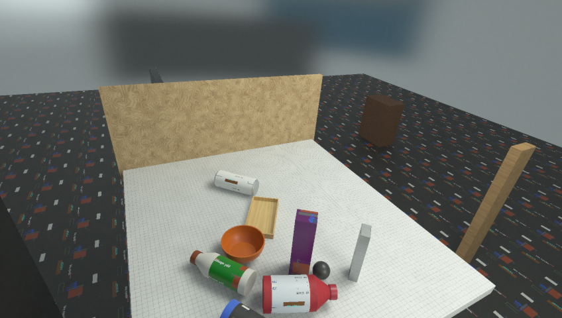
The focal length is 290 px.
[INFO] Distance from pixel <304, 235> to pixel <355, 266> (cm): 14.4
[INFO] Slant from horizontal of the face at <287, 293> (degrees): 34
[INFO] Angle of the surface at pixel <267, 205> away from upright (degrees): 89
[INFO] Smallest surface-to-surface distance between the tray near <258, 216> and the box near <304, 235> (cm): 8.2
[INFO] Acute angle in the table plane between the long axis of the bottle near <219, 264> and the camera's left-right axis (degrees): 26
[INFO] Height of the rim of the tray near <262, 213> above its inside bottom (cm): 1.3
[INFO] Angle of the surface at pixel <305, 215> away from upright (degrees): 90
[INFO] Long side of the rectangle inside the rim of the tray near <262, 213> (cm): 14.5
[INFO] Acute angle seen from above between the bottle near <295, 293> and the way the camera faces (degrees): 83
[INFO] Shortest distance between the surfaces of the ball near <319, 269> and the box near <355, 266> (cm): 4.3
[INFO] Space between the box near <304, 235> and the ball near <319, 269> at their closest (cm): 0.7
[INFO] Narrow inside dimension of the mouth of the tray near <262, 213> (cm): 7.2
